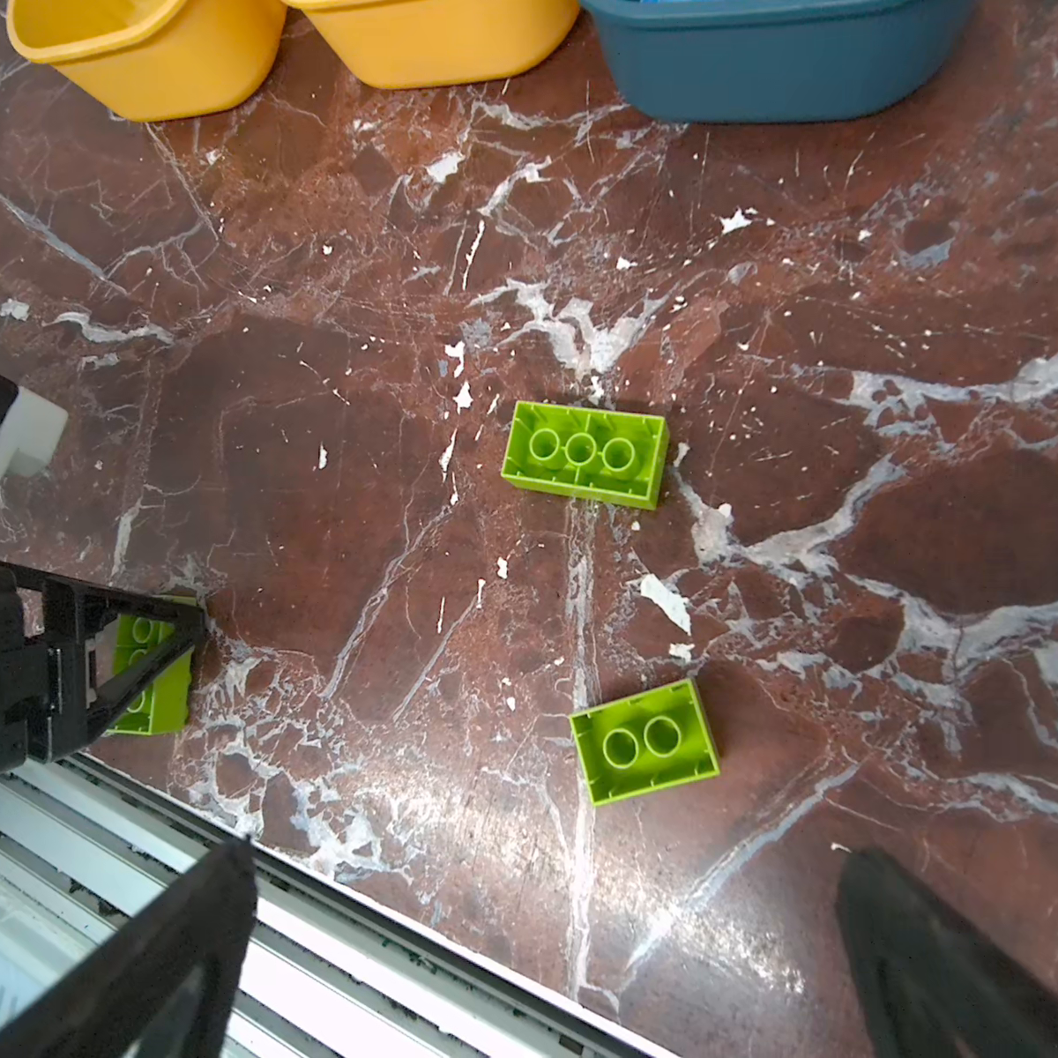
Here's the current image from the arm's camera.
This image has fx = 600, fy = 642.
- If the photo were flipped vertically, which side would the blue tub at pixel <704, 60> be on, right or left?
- right
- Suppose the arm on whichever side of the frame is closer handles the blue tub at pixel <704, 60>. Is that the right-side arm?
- yes
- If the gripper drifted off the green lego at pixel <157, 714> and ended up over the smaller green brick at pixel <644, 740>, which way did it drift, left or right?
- right
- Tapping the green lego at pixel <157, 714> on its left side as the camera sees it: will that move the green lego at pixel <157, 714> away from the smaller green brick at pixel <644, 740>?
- no
